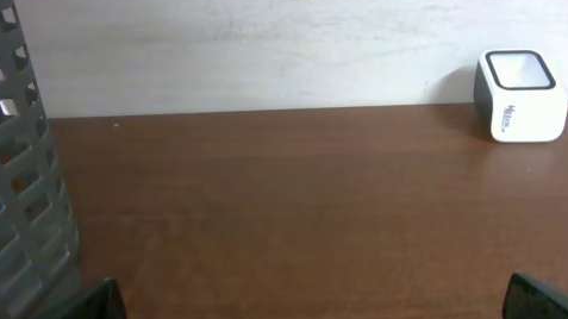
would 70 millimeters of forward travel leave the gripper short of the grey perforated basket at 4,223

Yes

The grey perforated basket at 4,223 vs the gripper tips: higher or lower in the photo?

The grey perforated basket at 4,223 is higher in the photo.

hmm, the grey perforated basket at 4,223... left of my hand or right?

Left, judging by the image.

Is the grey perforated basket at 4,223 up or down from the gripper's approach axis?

Go down.

